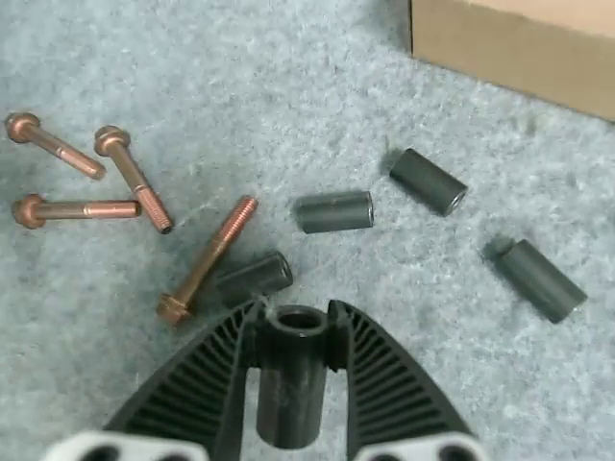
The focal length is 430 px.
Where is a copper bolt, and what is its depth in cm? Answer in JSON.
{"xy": [174, 307], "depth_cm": 20.9}
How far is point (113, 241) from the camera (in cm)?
24.3
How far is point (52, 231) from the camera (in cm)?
25.4
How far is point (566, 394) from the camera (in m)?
0.175
